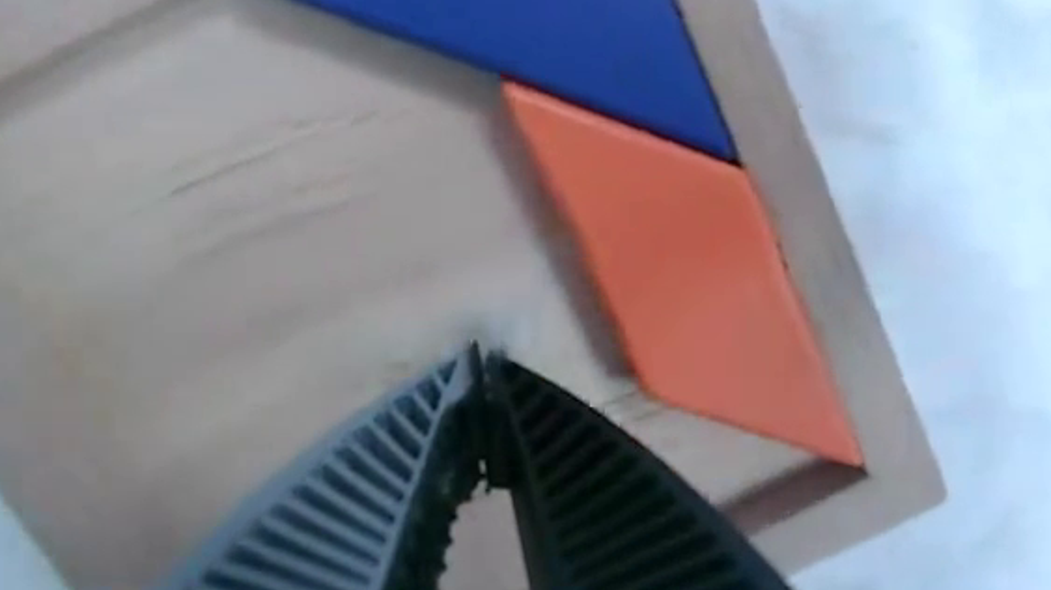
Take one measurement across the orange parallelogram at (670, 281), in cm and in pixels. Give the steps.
Real span: about 2.6 cm
Edge pixels: (606, 312), (775, 231)
Span in the image = sqrt((775 - 606)^2 + (312 - 231)^2) = 187 px
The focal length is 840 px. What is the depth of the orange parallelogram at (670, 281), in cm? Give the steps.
Depth = focal length * real span / span in the image = 840 * 2.6 / 187 = 11.7 cm
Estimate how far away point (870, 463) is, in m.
0.129
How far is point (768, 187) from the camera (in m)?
0.118
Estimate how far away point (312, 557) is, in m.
0.083
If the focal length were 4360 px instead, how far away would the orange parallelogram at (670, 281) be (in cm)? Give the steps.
Depth = focal length * real span / span in the image = 4360 * 2.6 / 187 = 60.6 cm
